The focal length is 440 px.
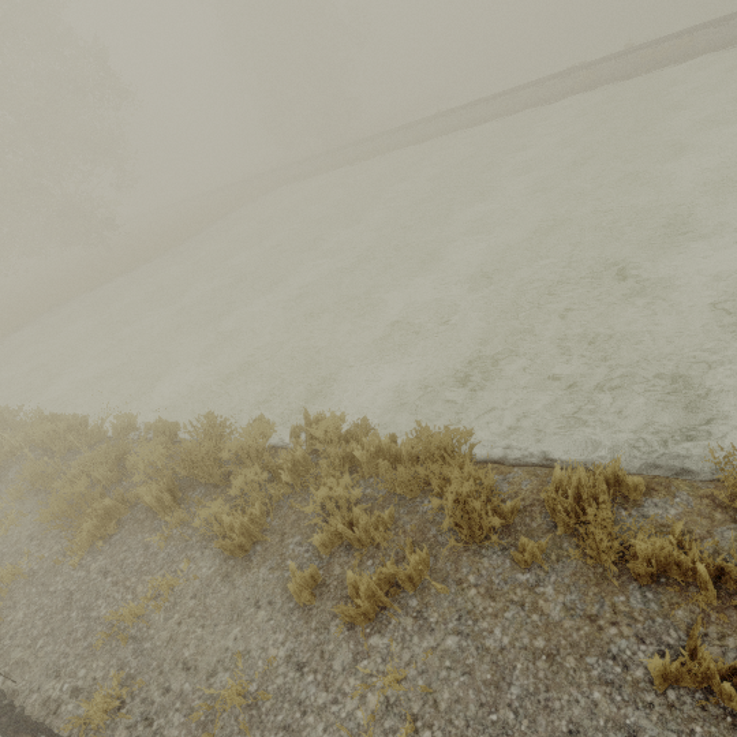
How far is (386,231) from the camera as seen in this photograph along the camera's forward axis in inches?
605

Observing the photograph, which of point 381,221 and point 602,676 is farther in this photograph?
point 381,221

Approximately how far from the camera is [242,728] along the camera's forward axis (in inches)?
119

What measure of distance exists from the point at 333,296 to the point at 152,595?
8479 millimetres

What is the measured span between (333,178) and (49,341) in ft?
65.8

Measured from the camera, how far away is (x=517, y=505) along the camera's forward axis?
3.72 metres

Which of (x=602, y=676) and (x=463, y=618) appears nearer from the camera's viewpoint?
(x=602, y=676)

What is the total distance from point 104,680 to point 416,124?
1297 inches

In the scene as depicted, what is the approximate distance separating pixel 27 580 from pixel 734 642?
7160 mm

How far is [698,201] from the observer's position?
9.00 m

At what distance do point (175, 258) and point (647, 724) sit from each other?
25.8 metres

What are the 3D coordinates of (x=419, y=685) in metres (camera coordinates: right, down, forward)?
(0.36, 2.18, 2.88)

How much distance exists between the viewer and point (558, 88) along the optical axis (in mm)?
24098

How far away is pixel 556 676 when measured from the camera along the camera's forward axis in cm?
271

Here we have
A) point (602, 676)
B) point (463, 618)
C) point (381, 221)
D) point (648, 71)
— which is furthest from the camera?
point (648, 71)

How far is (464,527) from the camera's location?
11.8 feet

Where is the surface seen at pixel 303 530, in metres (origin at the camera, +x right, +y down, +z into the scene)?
(-0.67, 1.71, 4.56)

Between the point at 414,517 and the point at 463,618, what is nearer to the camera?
the point at 463,618

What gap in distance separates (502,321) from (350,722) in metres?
6.34

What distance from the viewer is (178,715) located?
134 inches

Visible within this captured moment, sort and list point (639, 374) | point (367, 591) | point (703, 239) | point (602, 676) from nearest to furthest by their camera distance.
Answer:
point (602, 676), point (367, 591), point (639, 374), point (703, 239)
